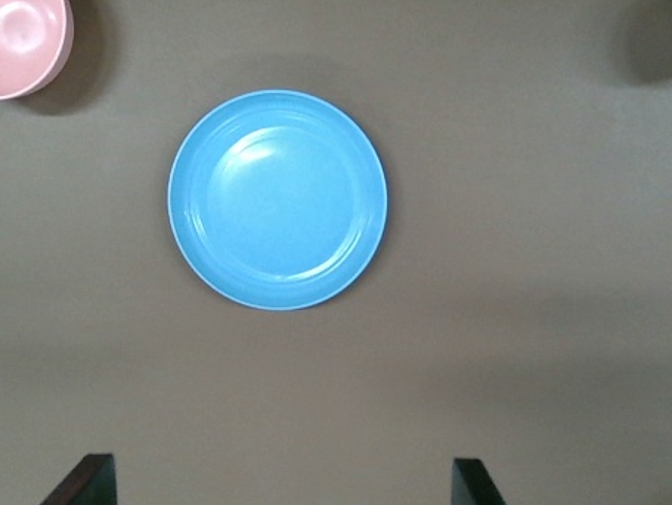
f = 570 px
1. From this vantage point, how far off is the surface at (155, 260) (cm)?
I'd estimate 54.8cm.
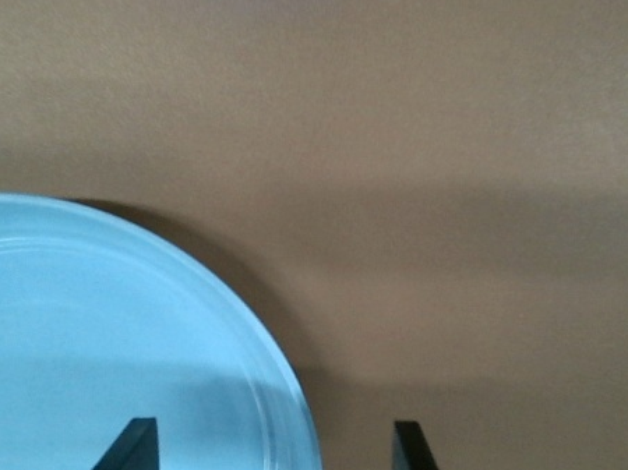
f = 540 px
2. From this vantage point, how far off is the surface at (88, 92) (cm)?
I'd estimate 18.0cm.
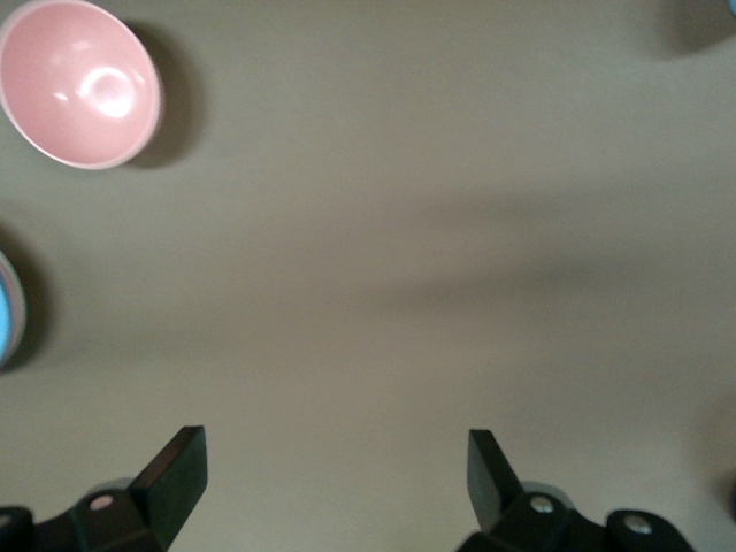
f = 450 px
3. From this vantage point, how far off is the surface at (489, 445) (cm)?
I'd estimate 13.2cm.
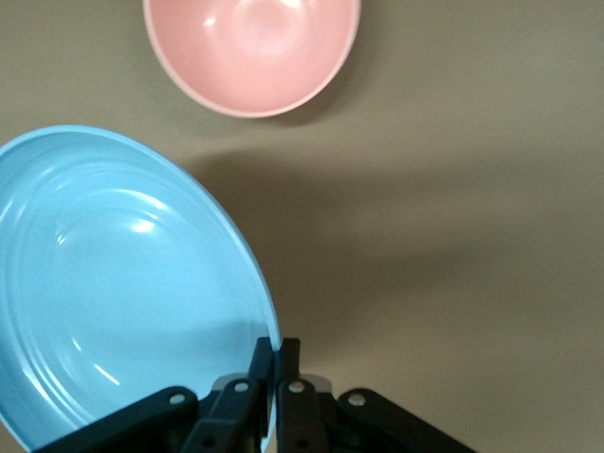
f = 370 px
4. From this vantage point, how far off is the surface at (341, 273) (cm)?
I'd estimate 32.2cm.
